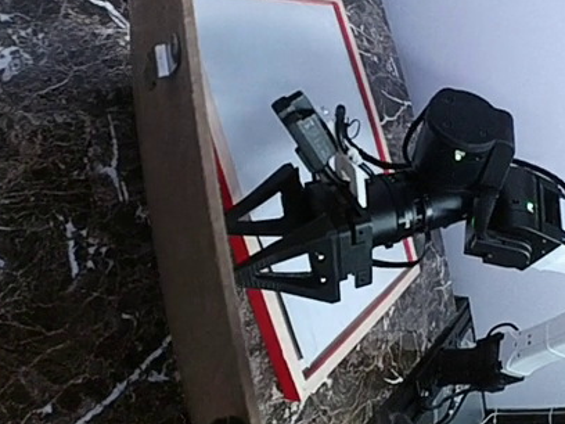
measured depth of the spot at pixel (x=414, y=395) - 26.6 in
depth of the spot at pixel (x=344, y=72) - 25.7 in
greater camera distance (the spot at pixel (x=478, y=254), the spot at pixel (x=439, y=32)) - the spot at pixel (x=439, y=32)
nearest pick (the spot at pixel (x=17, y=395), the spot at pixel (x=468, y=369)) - the spot at pixel (x=17, y=395)
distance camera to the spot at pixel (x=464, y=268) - 36.2 in
